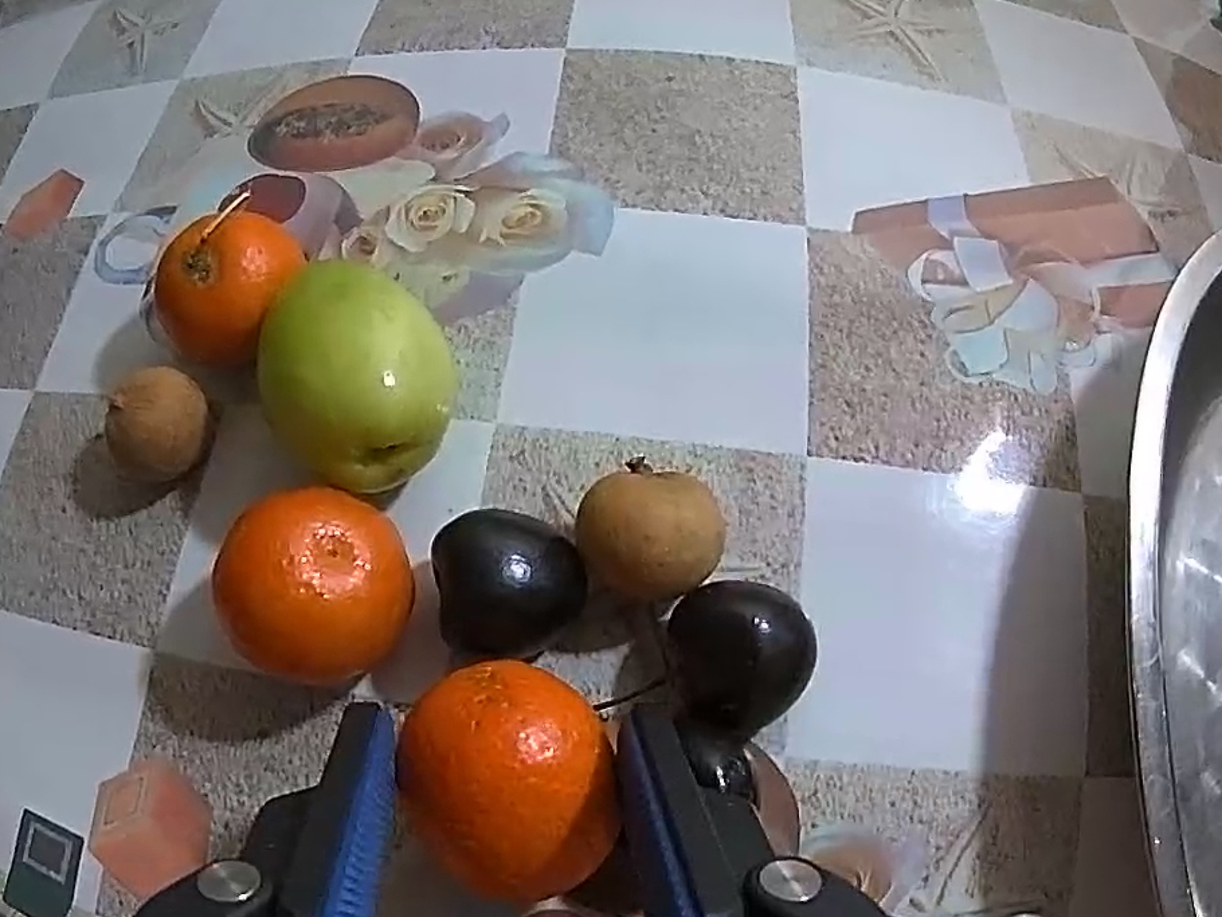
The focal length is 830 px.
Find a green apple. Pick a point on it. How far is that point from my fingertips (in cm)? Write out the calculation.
Where the fingertips would meet: pixel (503, 744), depth ≈ 12.9 cm
Green apple: pixel (355, 372), depth ≈ 14.9 cm
Forward = object depth - fingertip depth = 14.9 - 12.9 = 2.0 cm
Right of the fingertips ≈ -2.7 cm
Down from the fingertips ≈ -6.3 cm
Total distance = sqrt(forward^2 + right^2 + down^2) = sqrt(2.0^2 + (-2.7)^2 + (-6.3)^2) = 7.1 cm
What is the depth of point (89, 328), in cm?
21.0
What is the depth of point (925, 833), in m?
0.135
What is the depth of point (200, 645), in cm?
17.1
